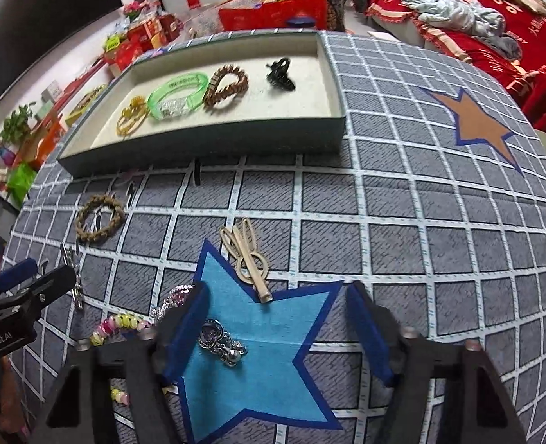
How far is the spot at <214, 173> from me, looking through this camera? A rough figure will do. 0.18 m
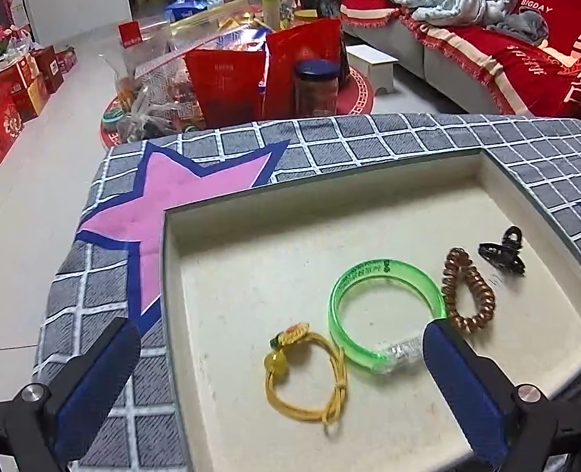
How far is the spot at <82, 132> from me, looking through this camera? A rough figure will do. 1.51 m
